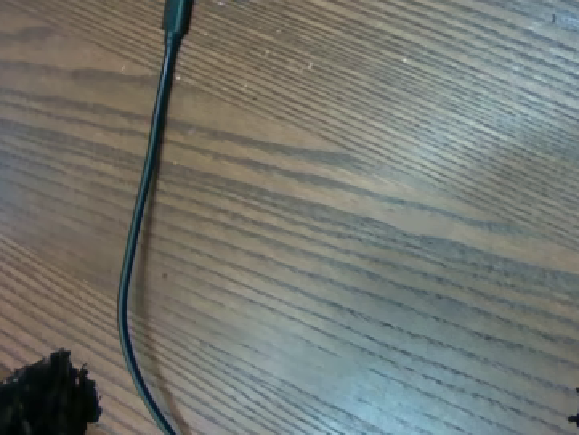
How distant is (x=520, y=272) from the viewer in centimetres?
20.5

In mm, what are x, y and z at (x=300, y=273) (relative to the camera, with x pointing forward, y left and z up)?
(244, -6, -26)

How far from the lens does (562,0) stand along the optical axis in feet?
0.612

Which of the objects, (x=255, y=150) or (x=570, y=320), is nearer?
(x=570, y=320)

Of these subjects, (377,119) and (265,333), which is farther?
(265,333)

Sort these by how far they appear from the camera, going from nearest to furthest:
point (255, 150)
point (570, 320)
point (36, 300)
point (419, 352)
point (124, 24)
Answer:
1. point (570, 320)
2. point (419, 352)
3. point (255, 150)
4. point (124, 24)
5. point (36, 300)

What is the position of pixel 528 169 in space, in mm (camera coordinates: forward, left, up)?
(199, -96, 19)

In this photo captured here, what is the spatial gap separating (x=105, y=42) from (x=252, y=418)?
20.3cm

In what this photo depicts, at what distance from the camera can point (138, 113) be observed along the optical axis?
270 millimetres

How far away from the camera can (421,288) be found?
0.222m

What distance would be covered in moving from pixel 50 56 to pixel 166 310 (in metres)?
0.148

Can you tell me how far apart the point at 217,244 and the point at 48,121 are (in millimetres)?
120

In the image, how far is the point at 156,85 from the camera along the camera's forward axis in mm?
263

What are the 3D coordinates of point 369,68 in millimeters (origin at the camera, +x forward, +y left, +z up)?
(220, -35, 64)

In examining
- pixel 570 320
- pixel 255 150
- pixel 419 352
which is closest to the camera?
pixel 570 320

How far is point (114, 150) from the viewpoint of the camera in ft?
0.913

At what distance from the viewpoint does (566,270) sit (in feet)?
0.648

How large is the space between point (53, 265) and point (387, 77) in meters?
0.210

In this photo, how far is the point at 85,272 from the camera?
295 mm

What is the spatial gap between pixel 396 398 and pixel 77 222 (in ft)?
0.621

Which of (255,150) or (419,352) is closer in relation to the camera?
(419,352)

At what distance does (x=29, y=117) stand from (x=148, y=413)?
0.172m

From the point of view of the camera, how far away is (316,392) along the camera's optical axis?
248 mm
